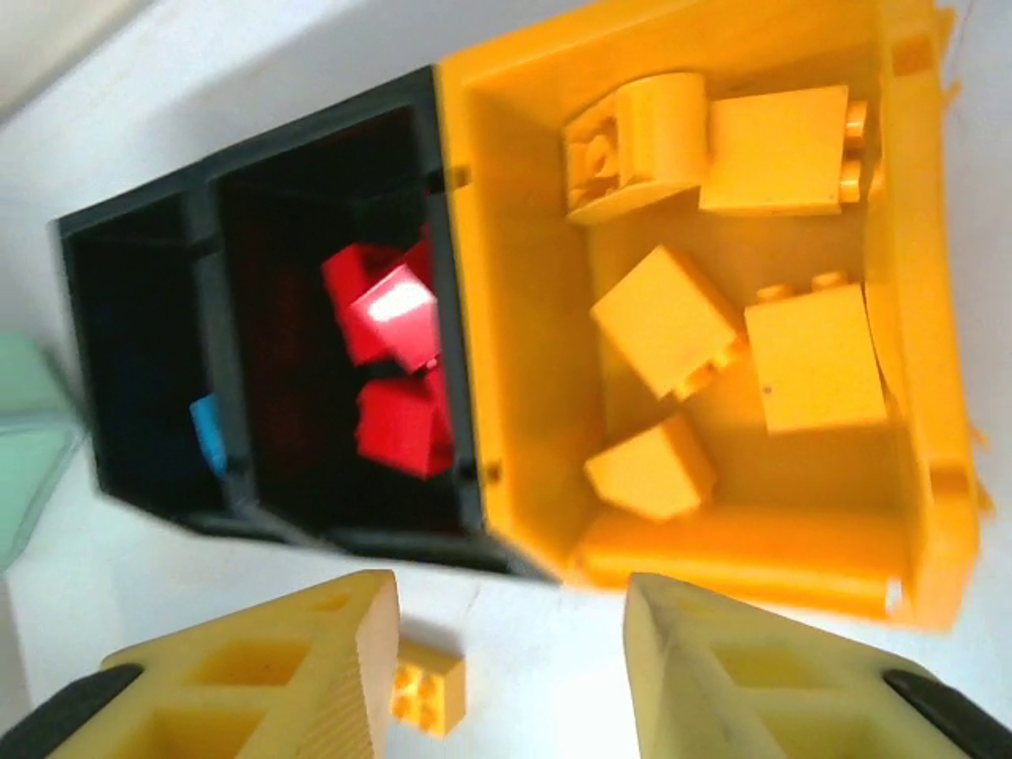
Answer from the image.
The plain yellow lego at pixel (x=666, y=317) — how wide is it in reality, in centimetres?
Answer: That'd be about 3.5 centimetres.
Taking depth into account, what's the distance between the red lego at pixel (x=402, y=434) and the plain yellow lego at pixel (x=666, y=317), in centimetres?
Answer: Just about 12.2 centimetres.
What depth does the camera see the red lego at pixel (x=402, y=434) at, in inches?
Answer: It's roughly 10.3 inches from the lens.
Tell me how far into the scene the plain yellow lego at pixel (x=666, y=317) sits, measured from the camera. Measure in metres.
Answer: Roughly 0.197 metres from the viewpoint.
